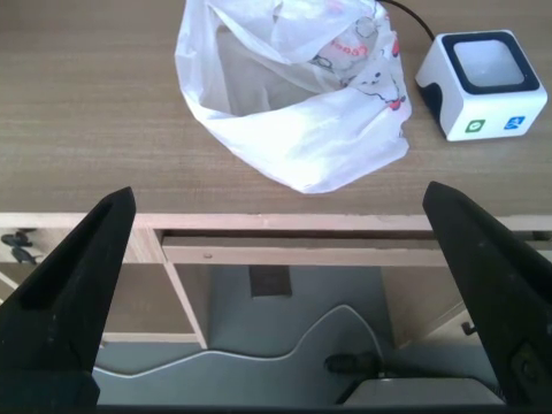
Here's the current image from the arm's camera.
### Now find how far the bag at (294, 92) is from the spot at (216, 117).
17.8cm.

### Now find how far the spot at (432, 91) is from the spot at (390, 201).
15.8cm.

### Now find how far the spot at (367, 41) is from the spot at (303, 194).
24.8cm.

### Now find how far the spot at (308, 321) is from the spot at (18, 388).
102.0cm.

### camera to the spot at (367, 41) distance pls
50.8cm.

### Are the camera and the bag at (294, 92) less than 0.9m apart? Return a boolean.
True

